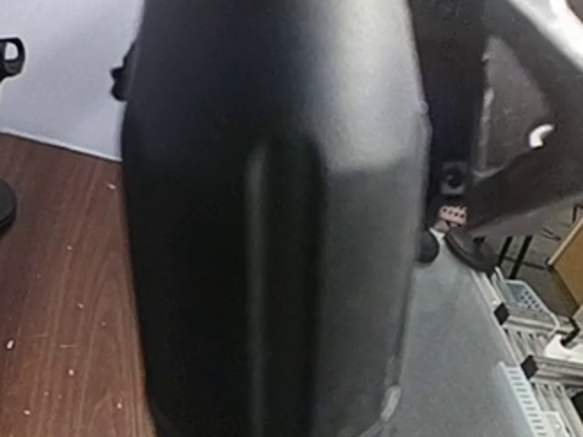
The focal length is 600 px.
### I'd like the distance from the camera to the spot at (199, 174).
4.1 centimeters

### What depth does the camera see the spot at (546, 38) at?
8.3 centimeters

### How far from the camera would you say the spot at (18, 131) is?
79.1 centimeters

